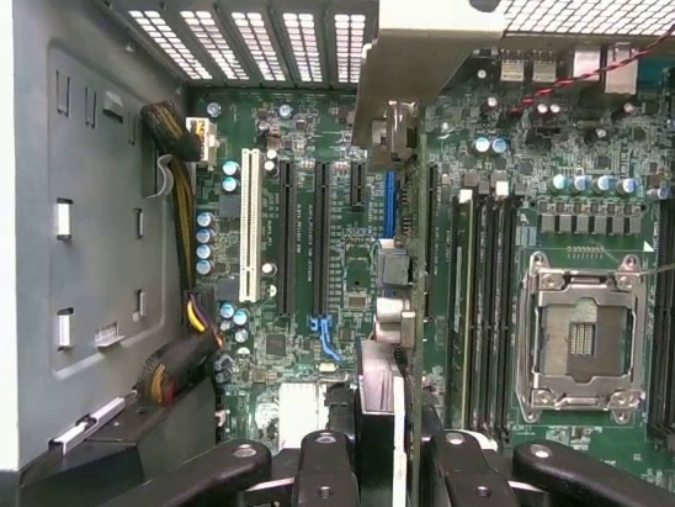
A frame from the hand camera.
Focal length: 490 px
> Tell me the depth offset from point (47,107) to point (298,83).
113 millimetres
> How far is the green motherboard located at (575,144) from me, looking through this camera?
279 millimetres
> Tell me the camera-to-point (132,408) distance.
208 millimetres
